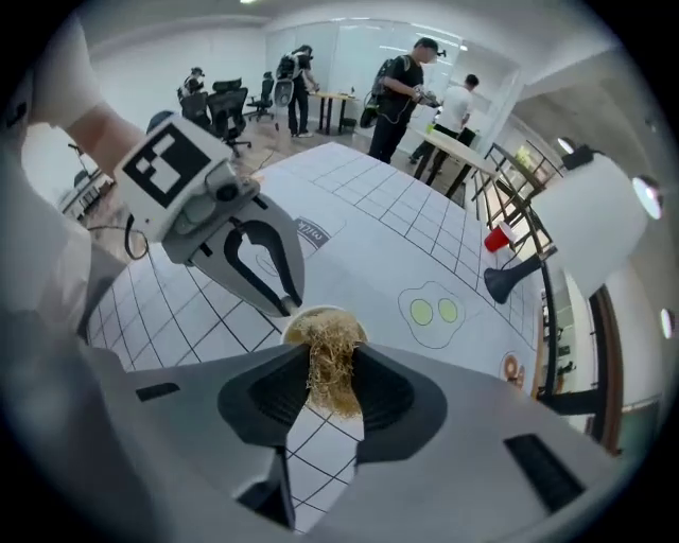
The range from the camera to the point at x=380, y=140 is 1.495 m.
The segment joining the point at x=371, y=245 and the point at x=450, y=179 has a length of 3.057 m.
From the lens, the point at x=450, y=179 is about 2.226 m away.
